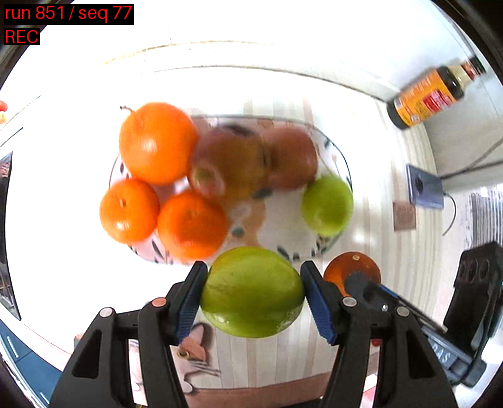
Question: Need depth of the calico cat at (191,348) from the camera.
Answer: roughly 20.7 cm

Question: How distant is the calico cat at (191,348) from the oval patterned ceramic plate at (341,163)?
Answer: roughly 32.5 cm

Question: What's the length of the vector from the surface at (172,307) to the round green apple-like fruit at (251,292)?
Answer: roughly 3.8 cm

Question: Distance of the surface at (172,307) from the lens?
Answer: roughly 7.0 cm

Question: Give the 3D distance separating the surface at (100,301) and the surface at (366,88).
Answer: roughly 58.6 cm

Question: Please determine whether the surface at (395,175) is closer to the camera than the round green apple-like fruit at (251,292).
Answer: nope

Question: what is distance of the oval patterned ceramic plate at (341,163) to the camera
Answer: roughly 23.6 cm

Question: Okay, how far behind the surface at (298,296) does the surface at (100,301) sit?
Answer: roughly 9.7 cm

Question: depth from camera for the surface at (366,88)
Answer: roughly 27.3 cm

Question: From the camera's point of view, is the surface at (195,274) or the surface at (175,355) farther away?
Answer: the surface at (175,355)

